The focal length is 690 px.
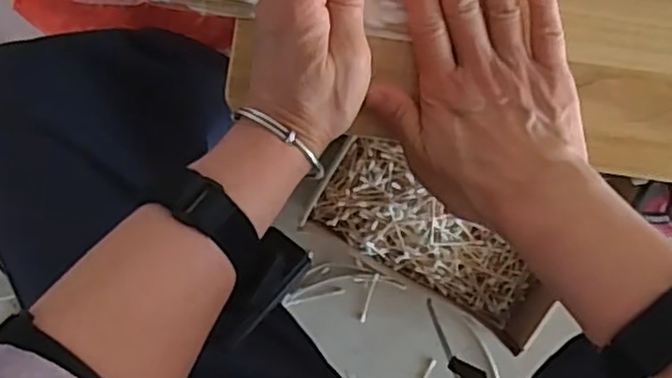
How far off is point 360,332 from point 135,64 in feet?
1.697

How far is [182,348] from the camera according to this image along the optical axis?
0.311 m

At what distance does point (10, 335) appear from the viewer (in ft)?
0.903

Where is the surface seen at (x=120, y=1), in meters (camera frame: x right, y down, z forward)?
(-0.135, -0.117, 0.415)

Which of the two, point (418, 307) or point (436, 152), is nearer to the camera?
point (436, 152)

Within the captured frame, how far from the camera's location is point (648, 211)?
0.818 m

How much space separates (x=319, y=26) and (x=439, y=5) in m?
0.085

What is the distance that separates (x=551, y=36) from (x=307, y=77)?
142 mm

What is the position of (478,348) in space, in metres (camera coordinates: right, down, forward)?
(0.184, 0.207, 0.926)

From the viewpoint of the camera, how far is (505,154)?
1.204 ft

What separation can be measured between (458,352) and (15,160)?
64.0cm

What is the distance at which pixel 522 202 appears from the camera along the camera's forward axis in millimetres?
356

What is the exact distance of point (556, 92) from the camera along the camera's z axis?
0.380 meters

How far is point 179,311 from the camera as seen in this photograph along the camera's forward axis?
30.3cm

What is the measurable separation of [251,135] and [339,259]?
580 millimetres

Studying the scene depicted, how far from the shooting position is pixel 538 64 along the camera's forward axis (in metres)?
0.387

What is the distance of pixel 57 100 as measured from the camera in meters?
0.500

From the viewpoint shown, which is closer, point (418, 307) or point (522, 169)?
point (522, 169)

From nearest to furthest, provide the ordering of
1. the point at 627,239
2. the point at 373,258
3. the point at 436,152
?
1. the point at 627,239
2. the point at 436,152
3. the point at 373,258

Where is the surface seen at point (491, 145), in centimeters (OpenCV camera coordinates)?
(8.1, -2.3, 37.1)

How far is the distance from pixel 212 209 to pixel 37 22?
0.577 m

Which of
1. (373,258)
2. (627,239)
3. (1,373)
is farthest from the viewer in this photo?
(373,258)

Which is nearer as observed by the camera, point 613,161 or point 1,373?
point 1,373
